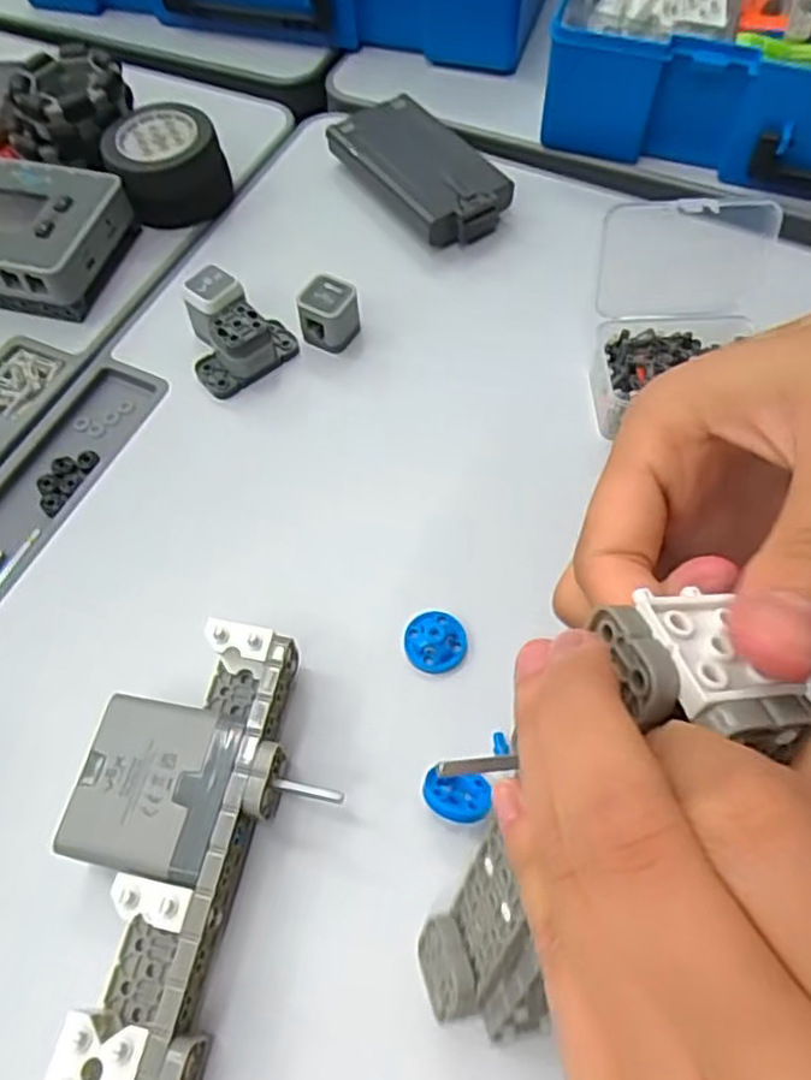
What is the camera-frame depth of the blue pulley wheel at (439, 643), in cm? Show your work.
Edges: (403, 643), (468, 643)
Physical size across the line of sight ≈ 2.6 cm
Size in pixels = 468 - 403 = 65 px
Focal length ≈ 780 px
Distance from the camera = focal length * physical size / size in pixels = 780 * 2.6 / 65 = 31.2 cm
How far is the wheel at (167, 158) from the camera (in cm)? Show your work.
Edges: (142, 107), (188, 227)
Physical size across the line of sight ≈ 7.1 cm
Size in pixels = sqrt((188 - 142)^2 + (227 - 107)^2) = 129 px
Distance from the camera = focal length * physical size / size in pixels = 780 * 7.1 / 129 = 42.9 cm
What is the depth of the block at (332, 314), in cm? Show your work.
Edges: (328, 275), (328, 352)
Physical size across the line of sight ≈ 3.8 cm
Size in pixels = 352 - 275 = 77 px
Distance from the camera = focal length * physical size / size in pixels = 780 * 3.8 / 77 = 38.5 cm
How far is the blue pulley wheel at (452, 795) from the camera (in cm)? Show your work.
Edges: (422, 795), (492, 795)
Physical size across the line of sight ≈ 2.5 cm
Size in pixels = 492 - 422 = 70 px
Distance from the camera = focal length * physical size / size in pixels = 780 * 2.5 / 70 = 27.9 cm
